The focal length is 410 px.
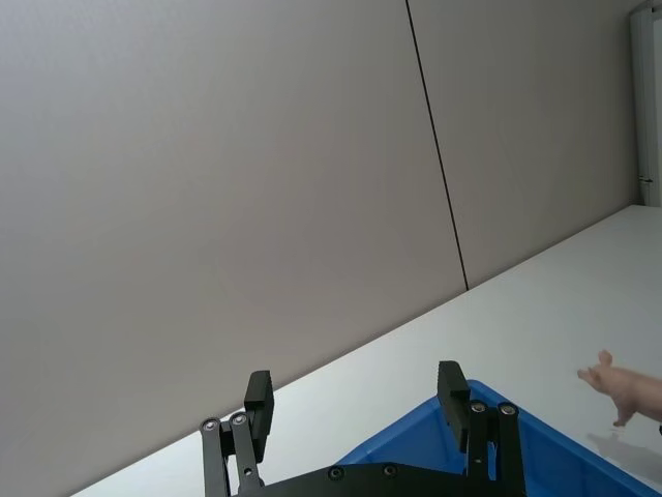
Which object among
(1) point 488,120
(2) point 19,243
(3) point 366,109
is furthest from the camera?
(1) point 488,120

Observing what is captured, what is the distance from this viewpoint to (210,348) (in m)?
0.538

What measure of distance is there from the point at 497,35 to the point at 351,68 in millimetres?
256

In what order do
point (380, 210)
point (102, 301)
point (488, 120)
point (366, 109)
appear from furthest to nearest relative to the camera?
point (488, 120)
point (380, 210)
point (366, 109)
point (102, 301)

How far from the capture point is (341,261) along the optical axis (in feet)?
1.954

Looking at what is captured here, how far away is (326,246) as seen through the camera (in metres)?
0.582

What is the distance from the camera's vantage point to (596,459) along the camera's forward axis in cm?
28.3

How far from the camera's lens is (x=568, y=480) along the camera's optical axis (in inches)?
12.14

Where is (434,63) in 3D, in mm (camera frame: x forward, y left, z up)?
(598, -151, 263)

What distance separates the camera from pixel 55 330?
46.2 cm

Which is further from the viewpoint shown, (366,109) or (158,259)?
(366,109)

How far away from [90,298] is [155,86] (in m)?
0.257

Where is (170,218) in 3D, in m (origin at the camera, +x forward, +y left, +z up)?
(0.493, 0.197, 0.028)

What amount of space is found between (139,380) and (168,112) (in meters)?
0.330

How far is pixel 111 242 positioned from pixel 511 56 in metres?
0.641

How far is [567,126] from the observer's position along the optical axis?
716mm

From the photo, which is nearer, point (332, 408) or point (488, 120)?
point (332, 408)

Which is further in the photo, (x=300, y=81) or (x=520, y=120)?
(x=520, y=120)

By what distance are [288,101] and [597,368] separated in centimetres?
44.1

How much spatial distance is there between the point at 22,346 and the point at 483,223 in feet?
2.180

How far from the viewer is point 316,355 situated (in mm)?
604

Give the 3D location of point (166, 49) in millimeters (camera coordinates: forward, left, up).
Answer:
(461, 190, 220)

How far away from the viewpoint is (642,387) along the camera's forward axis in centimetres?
29.8
